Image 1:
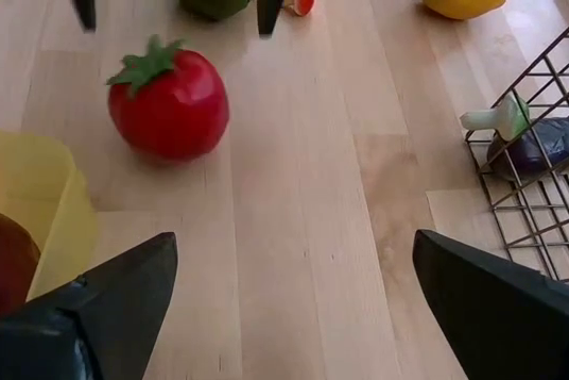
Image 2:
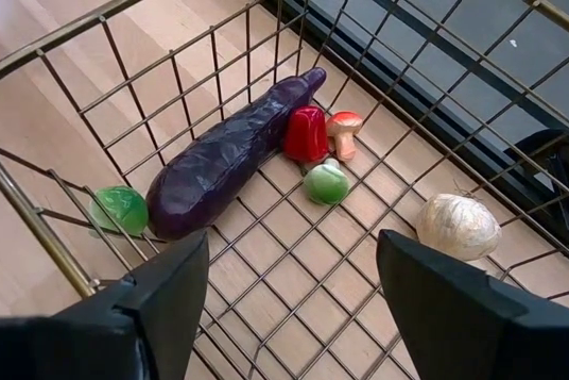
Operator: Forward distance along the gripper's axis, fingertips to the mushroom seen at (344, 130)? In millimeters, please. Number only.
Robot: 161
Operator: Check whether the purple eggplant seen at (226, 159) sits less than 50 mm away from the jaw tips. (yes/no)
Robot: no
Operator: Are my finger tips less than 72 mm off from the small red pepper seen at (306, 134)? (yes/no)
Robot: no
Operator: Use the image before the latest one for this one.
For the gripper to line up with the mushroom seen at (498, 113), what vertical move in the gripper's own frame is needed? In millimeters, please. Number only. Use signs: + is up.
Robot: 25
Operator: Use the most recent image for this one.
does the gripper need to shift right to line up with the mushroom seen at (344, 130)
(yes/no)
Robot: yes
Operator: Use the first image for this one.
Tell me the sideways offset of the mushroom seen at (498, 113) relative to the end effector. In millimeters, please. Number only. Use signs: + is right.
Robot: 145
